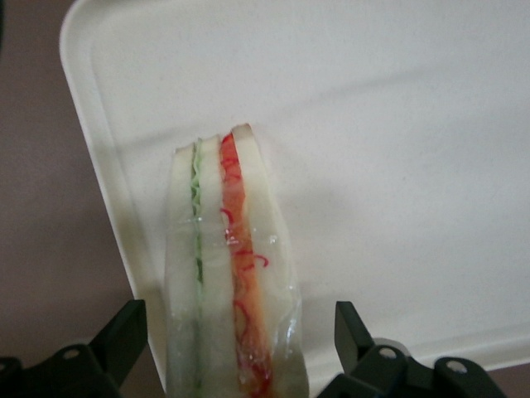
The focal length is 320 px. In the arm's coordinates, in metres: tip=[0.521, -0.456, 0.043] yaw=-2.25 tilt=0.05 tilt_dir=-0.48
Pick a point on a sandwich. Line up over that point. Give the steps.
Sandwich: pixel (231, 274)
Spot straight below the gripper: (243, 306)
Gap right in the image ≈ -0.003 m
Gap up in the image ≈ 0.025 m
Image right, in the arm's axes = (cos(yaw), sin(yaw)) = (cos(-2.25), sin(-2.25)) = (-0.628, -0.778)
Image up, in the arm's axes = (-sin(yaw), cos(yaw)) = (0.778, -0.628)
Move = gap right * image right + gap up * image up = -0.003 * (-0.628, -0.778) + 0.025 * (0.778, -0.628) = (0.021, -0.013) m
New position = tip + move = (0.521, -0.456) + (0.021, -0.013) = (0.542, -0.469) m
Distance to move = sqrt(0.021^2 + (-0.013)^2) = 0.025 m
Lined up already (within 0.02 m)? 0.025 >= 0.02, so no
